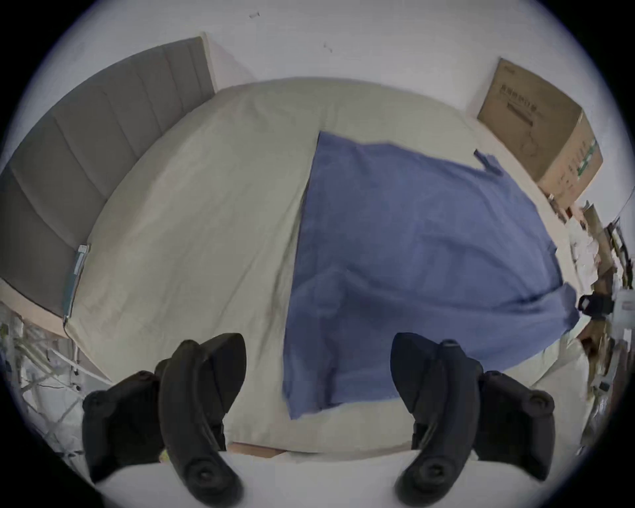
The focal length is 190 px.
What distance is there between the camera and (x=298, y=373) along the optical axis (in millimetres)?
139

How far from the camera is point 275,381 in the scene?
0.134 metres

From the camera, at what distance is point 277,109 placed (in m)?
0.393

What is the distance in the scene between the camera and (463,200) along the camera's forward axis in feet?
0.806

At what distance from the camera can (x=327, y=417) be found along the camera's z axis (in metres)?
0.118

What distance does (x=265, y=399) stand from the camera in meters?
0.125

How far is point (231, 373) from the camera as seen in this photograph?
73mm

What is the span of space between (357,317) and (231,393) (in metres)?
0.122

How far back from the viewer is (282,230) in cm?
21.1

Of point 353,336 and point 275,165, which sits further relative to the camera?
point 275,165

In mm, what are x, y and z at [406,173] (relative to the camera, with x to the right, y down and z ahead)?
(143, -132, 263)

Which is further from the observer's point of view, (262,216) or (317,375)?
(262,216)

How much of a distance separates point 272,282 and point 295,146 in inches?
9.76

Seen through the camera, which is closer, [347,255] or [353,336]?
[353,336]

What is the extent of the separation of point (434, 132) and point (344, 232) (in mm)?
449

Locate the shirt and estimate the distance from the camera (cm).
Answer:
(411, 257), 19.3 cm

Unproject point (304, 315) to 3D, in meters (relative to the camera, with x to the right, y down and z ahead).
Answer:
(-0.012, 0.054, 0.163)

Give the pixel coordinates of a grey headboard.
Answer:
[86,155]

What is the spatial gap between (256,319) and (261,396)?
70 millimetres
